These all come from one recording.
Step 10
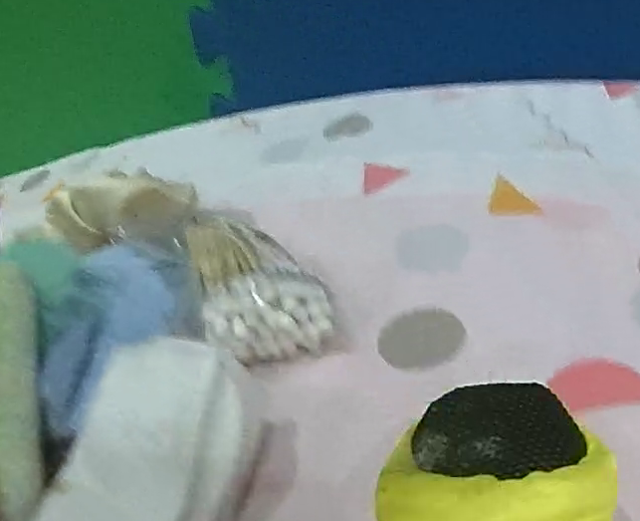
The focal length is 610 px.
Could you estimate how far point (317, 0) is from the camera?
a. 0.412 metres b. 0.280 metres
a.

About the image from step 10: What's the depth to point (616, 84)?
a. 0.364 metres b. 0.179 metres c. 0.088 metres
a.

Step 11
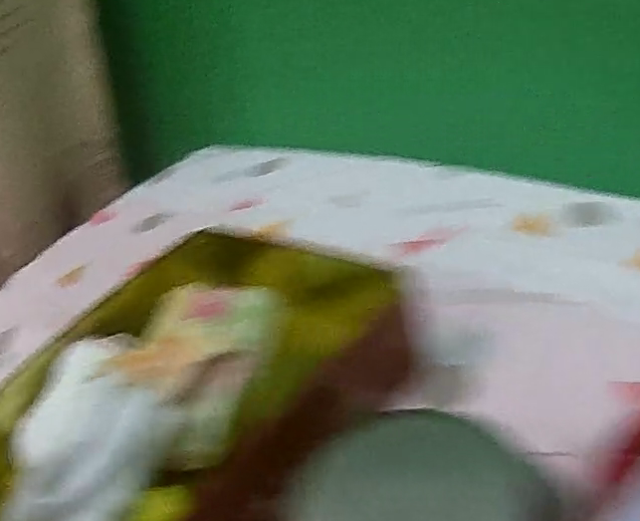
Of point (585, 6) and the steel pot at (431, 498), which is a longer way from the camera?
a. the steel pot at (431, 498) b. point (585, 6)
b.

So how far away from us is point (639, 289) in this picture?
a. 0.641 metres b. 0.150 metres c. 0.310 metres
c.

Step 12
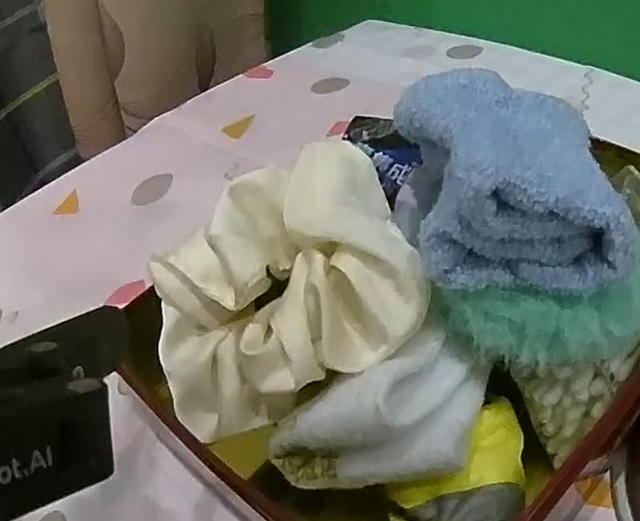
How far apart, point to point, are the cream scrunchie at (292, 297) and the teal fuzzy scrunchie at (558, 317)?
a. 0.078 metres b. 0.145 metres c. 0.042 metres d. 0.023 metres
a.

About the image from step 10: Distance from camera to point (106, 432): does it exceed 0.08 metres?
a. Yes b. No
a.

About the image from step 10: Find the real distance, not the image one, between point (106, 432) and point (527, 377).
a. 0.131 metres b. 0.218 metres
a.

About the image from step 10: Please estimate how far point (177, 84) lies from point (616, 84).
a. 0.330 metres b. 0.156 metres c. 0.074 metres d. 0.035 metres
a.

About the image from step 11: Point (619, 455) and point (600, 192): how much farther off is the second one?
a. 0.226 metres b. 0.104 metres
a.

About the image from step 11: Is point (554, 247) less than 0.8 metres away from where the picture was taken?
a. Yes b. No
a.

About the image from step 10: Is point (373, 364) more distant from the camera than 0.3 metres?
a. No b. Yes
a.

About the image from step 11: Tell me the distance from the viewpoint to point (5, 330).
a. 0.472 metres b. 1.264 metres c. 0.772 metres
a.

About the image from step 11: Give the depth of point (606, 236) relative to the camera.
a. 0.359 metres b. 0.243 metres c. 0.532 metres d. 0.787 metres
a.

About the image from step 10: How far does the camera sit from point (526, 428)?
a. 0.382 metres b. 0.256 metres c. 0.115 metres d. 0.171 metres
c.

